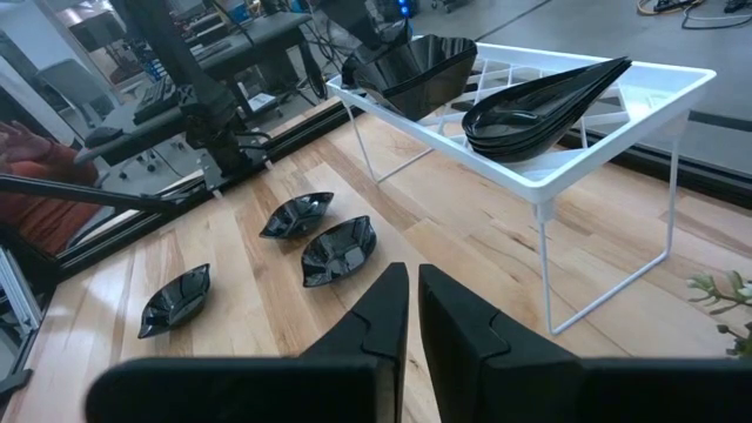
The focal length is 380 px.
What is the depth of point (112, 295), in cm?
55.9
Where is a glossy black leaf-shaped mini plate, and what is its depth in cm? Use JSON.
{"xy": [337, 253], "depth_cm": 42.4}
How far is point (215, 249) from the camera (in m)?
0.555
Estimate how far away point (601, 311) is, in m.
0.289
